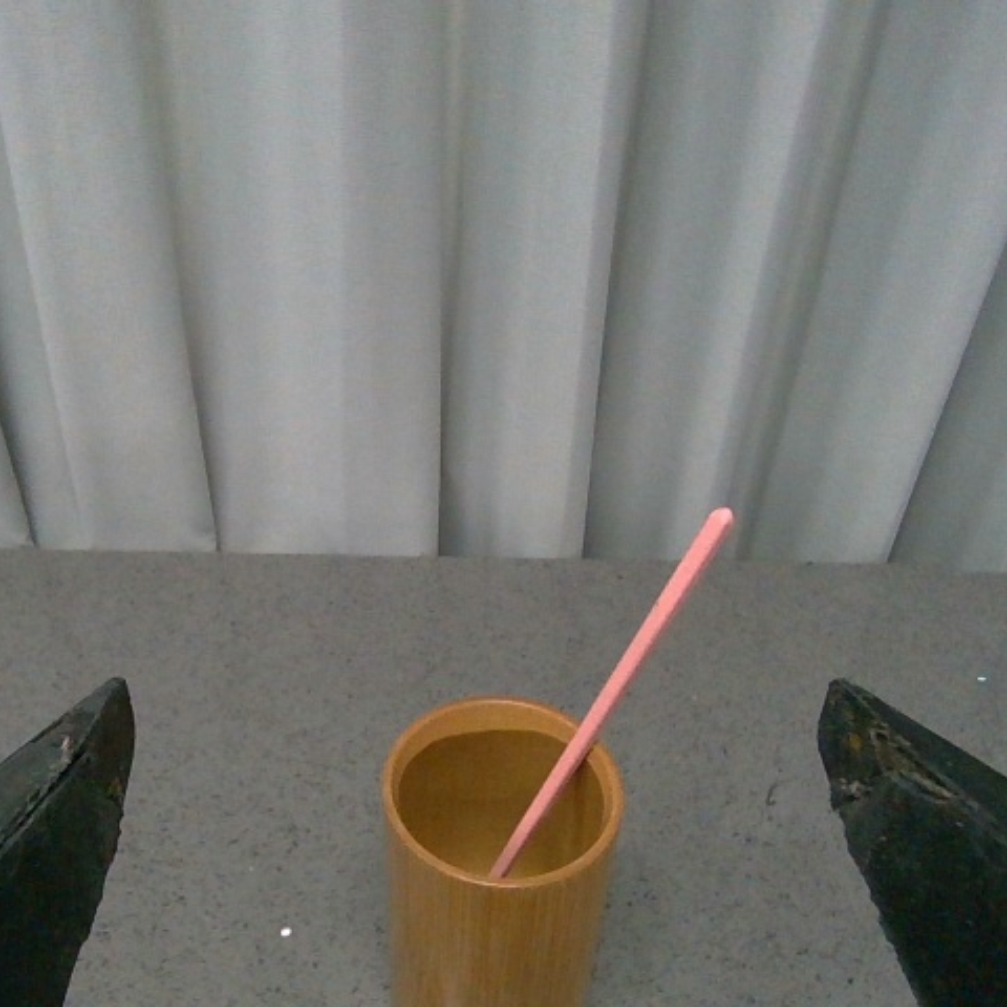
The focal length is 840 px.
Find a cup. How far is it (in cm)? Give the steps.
Pixel: (477, 943)
Edges: (389, 852), (611, 852)
Apparent size = 611 − 389 = 222 px
Physical size ≈ 7.3 cm
Distance from the camera = focal length × physical size ÷ apparent size = 840 × 7.3 ÷ 222 = 27.6 cm
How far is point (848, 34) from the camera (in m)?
0.481
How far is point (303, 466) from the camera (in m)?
0.610
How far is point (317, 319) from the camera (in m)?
0.550
